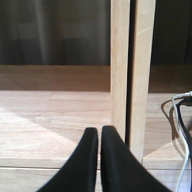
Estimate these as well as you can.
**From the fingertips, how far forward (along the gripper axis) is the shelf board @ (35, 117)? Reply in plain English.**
The along-axis distance from the fingertips to the shelf board @ (35, 117) works out to 25.8 centimeters.

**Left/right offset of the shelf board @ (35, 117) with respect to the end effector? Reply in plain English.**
To line the gripper up with the shelf board @ (35, 117), it needs to move 10.1 centimeters left.

